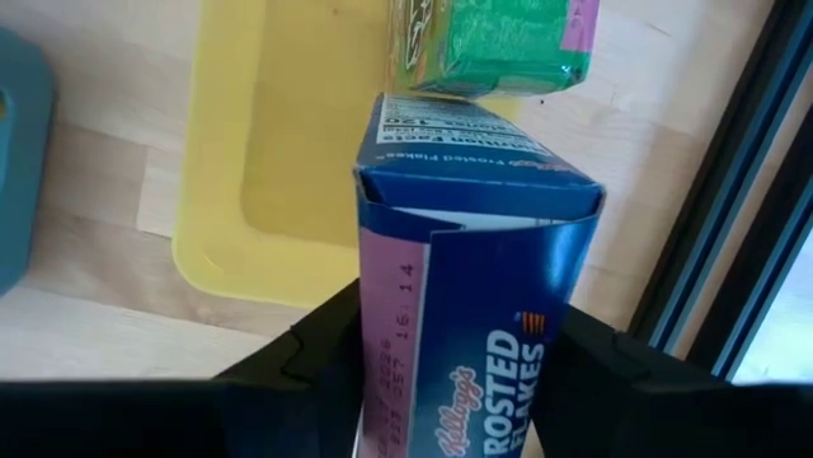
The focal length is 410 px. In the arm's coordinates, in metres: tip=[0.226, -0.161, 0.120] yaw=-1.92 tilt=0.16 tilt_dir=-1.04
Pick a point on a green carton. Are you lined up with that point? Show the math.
Green carton: at (489, 37)
Going straight down, the gripper lands at: (445, 297)
Error right in the image ≈ 0.009 m
Error up in the image ≈ 0.064 m
Image right, in the arm's axes = (cos(yaw), sin(yaw)) = (cos(-1.92), sin(-1.92)) = (-0.342, -0.940)
Image up, in the arm's axes = (-sin(yaw), cos(yaw)) = (0.940, -0.342)
Move = error right × image right + error up × image up = 0.009 × (-0.342, -0.940) + 0.064 × (0.940, -0.342) = (0.057, -0.030) m
Goal = tip + move = (0.226, -0.161) + (0.057, -0.030) = (0.283, -0.191) m
Distance to move = √(0.057² + (-0.030)²) = 0.064 m
Lined up (within 0.02 m)? 0.064 ≥ 0.02, so no
